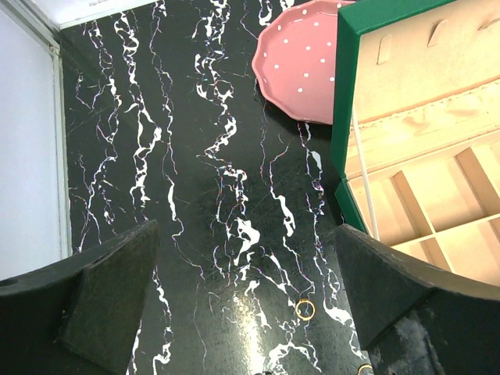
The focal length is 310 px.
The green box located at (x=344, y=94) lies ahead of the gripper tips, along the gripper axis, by 12.8 centimetres.
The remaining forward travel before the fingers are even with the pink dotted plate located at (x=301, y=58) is 33.6 centimetres.
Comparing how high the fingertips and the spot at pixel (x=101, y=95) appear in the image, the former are lower.
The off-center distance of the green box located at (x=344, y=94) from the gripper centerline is 7.3 centimetres right.
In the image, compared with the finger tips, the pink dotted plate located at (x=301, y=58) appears higher.
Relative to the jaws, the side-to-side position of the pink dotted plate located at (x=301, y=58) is 7.1 centimetres right.
